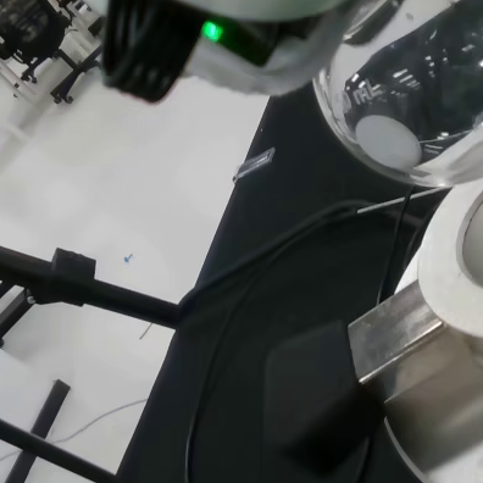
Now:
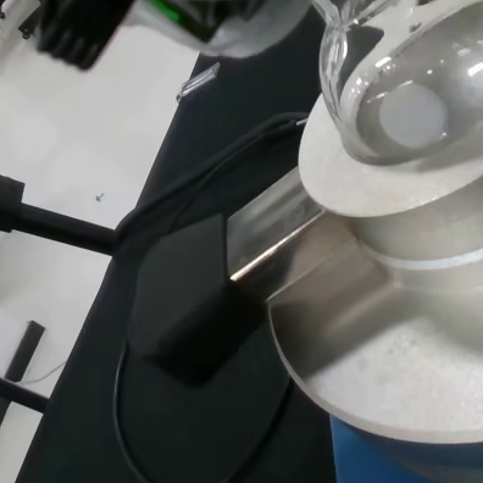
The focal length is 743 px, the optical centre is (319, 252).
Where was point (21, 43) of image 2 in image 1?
[52, 107]
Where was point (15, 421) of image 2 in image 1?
[38, 482]
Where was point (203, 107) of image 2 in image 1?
[260, 190]
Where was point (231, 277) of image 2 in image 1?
[359, 380]
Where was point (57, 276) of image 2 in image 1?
[84, 335]
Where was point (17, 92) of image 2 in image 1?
[47, 154]
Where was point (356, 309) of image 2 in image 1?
[470, 411]
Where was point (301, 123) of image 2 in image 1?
[362, 211]
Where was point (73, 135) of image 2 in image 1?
[102, 197]
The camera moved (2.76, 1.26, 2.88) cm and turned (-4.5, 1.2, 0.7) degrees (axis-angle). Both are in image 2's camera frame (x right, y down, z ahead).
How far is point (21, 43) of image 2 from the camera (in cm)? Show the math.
In image 1: (52, 107)
Lens distortion: small
Without the rotation = (52, 107) rotated by (4.5, -1.2, -0.7) degrees = (27, 47)
Disparity in x = 27 - 21 = 6 px, too small to triangulate
Depth by eye ≈ 485.3 cm
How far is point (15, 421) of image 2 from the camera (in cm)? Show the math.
In image 1: (38, 482)
Lens distortion: small
Without the rotation = (38, 482) rotated by (4.5, -1.2, -0.7) degrees = (29, 424)
Disparity in x = 29 - 15 = 14 px
Pixels from centre = 29 - 319 = -290 px
Depth = (focal length · move right - pixels from centre · move ahead) / disparity = (743 · 2.76 - (-290) · 2.88) / 14 = (2050.68 - (-835.2)) / 14 = 2885.88 / 14 = 206.1 cm
